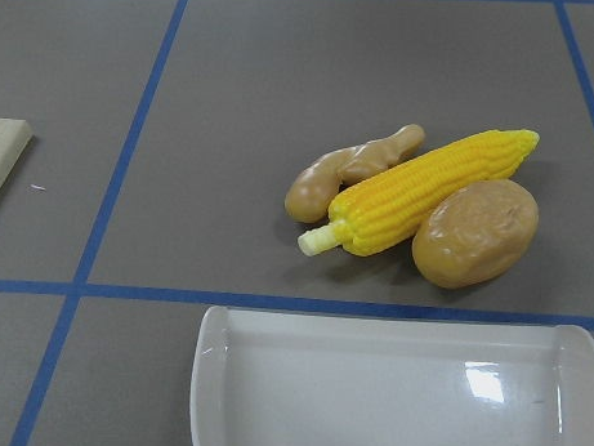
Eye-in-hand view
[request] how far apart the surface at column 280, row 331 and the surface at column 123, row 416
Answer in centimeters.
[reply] 11
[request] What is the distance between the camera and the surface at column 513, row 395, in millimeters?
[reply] 358
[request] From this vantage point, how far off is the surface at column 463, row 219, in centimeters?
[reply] 38
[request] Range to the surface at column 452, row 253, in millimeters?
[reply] 373
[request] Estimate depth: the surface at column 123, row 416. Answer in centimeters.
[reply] 36
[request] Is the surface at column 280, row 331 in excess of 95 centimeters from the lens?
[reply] No.
